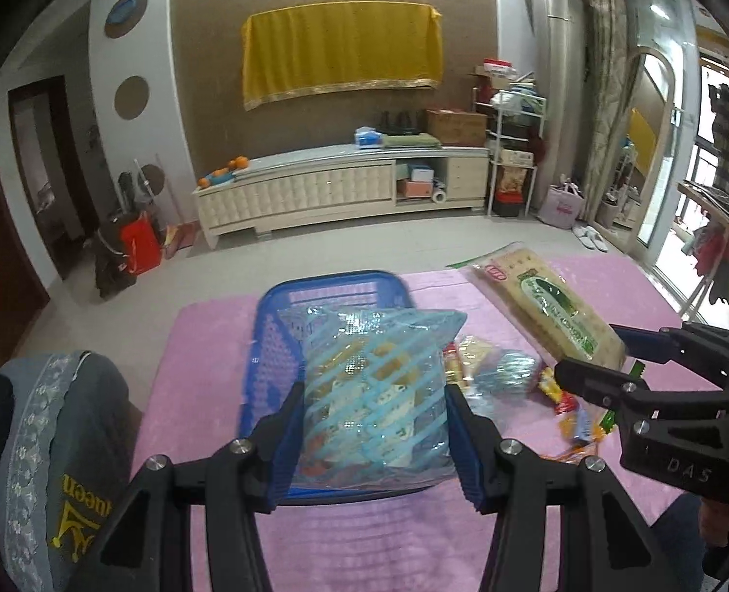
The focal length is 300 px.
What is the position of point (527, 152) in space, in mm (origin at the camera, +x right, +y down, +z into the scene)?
(955, -868, 1439)

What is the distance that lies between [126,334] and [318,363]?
5.092 ft

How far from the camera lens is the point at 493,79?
1.31 m

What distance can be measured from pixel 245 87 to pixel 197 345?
1547mm

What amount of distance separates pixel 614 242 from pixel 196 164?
2846 mm

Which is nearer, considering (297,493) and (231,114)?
(297,493)

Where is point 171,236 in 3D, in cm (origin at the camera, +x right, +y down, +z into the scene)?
(-128.7, -41.1, 166.8)

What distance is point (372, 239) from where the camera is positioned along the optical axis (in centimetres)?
155.2

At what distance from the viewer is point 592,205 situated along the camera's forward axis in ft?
5.18

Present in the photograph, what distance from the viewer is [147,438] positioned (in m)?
0.32

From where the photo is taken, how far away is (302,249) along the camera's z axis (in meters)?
1.52

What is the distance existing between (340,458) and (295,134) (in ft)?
6.28

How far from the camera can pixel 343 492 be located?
17.9 cm

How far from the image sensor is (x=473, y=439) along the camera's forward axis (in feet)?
0.25

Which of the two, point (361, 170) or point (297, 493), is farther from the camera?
point (361, 170)

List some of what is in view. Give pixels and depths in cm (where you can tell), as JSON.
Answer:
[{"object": "pink quilted cover", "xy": [212, 353], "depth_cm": 45.2}, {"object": "blue plastic basket", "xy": [335, 288], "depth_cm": 37.7}, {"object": "yellow cloth", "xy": [340, 50]}, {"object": "long cream cabinet", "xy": [340, 188], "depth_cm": 155.7}]

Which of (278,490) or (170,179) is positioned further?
(170,179)

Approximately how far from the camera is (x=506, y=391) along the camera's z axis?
1.131ft
